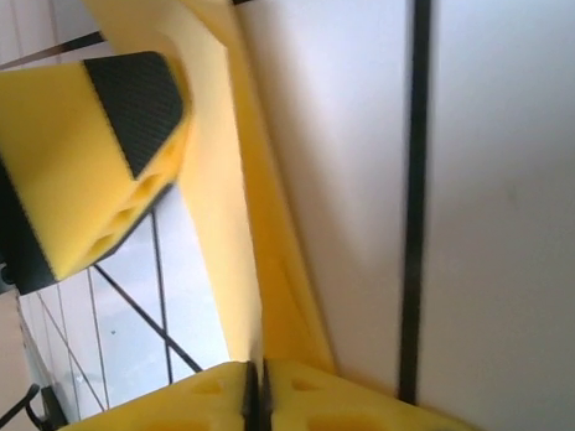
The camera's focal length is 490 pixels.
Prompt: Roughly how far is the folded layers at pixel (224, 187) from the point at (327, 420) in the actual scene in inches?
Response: 2 inches.

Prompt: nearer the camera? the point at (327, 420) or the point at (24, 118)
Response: The point at (327, 420).

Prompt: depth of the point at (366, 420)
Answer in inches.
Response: 3 inches.

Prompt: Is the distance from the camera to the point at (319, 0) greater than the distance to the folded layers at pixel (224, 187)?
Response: No.

